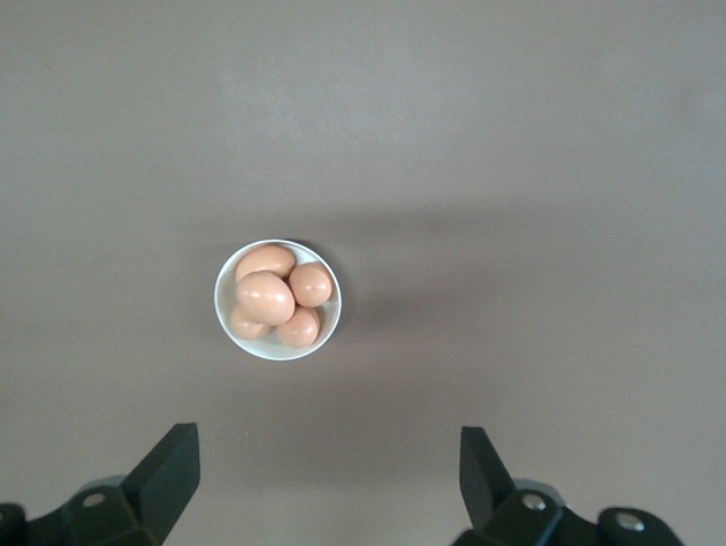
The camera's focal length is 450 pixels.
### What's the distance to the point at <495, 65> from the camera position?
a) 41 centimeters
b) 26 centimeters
a

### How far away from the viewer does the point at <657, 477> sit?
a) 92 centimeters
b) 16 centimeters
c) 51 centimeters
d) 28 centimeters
c

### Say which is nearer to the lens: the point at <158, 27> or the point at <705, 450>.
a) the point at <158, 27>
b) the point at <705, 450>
a

